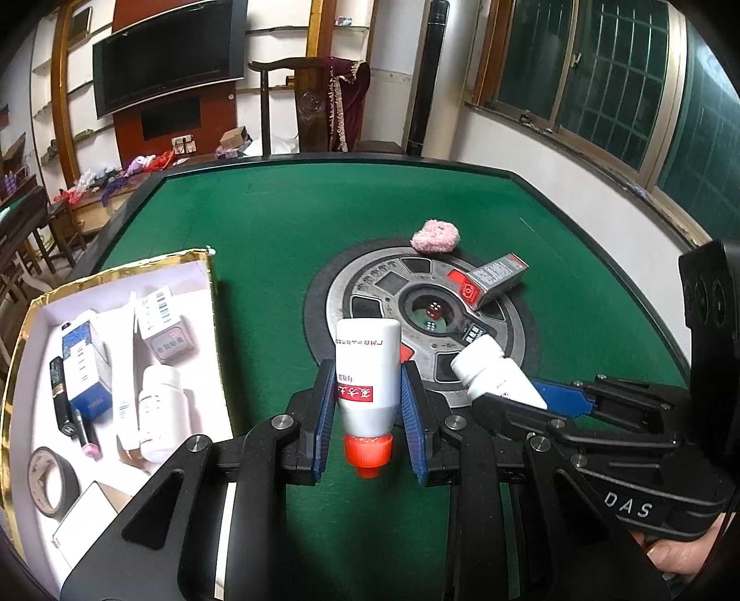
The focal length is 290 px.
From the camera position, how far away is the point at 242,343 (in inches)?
8.29

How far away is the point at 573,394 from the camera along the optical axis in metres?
0.123

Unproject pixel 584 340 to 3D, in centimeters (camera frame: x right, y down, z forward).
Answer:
(24.7, 4.4, 25.3)

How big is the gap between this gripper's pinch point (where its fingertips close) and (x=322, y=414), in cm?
4.8

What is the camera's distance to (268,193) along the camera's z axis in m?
0.395

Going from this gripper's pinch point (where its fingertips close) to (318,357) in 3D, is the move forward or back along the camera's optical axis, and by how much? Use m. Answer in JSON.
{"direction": "forward", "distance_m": 0.081}

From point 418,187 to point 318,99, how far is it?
2.510ft

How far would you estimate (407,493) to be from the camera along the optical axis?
0.147 metres

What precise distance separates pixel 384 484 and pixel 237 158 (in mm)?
596

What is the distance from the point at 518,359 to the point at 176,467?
25.6 cm

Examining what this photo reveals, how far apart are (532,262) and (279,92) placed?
80.33 inches

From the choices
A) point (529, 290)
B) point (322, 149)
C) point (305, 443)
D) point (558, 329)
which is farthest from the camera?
point (322, 149)

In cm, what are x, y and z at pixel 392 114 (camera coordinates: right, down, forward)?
(19.2, -140.4, 180.4)

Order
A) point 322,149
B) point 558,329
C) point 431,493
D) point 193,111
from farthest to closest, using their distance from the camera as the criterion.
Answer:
point 193,111 > point 322,149 > point 558,329 > point 431,493

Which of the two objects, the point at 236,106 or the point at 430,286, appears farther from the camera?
the point at 236,106

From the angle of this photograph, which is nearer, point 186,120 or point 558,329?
point 558,329

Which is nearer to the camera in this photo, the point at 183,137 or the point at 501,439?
the point at 501,439

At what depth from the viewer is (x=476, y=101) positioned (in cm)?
149.9

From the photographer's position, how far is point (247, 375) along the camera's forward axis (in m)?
0.192

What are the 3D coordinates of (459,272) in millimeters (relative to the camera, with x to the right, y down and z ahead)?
(102, -33, 303)

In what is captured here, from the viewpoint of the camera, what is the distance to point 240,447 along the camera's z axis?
0.236ft

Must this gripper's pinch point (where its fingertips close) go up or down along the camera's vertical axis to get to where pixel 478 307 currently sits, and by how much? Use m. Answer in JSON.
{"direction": "up", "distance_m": 0.030}

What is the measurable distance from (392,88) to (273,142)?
95.1 centimetres

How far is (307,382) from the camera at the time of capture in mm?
196

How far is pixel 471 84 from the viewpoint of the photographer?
143.5cm

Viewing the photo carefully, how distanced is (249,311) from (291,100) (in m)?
2.037

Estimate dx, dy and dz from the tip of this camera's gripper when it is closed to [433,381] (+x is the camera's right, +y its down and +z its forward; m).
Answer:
(0.051, 0.025, 0.075)
